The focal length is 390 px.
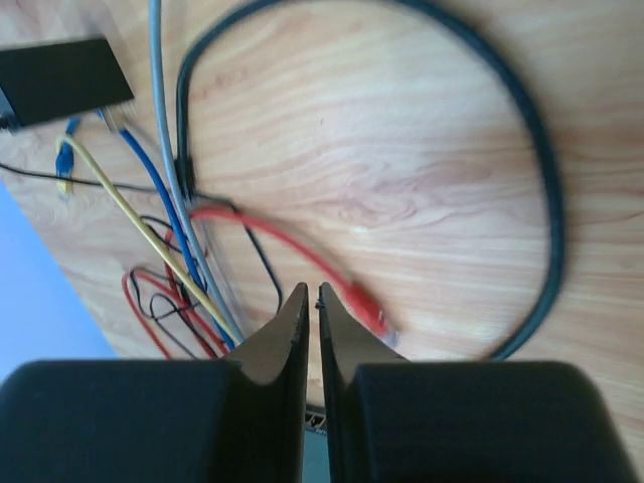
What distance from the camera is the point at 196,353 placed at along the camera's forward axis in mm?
468

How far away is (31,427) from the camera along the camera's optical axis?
3.1 centimetres

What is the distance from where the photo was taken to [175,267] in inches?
12.36

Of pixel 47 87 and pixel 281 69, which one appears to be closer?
pixel 281 69

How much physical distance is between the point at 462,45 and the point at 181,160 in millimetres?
197

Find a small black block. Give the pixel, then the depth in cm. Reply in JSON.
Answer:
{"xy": [65, 75], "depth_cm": 24.0}

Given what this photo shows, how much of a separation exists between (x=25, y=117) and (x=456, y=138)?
0.240 meters

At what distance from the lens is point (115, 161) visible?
0.344m

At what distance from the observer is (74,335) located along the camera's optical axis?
76.1cm

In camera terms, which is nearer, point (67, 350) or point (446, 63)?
point (446, 63)

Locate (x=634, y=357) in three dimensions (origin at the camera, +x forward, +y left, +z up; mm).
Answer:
(150, -124, -46)

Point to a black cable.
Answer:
(553, 201)

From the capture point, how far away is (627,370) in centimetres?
15.5

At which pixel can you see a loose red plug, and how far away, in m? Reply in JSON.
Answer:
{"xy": [364, 306], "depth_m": 0.224}

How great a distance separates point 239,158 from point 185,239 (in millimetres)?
110

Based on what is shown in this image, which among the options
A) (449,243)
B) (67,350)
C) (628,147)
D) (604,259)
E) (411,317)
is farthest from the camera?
(67,350)

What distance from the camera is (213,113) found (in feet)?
0.754

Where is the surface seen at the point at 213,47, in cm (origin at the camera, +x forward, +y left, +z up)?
(20.4, 5.5, 10.1)

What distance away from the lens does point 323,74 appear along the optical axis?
0.171 meters

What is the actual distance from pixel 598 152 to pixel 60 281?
848 mm
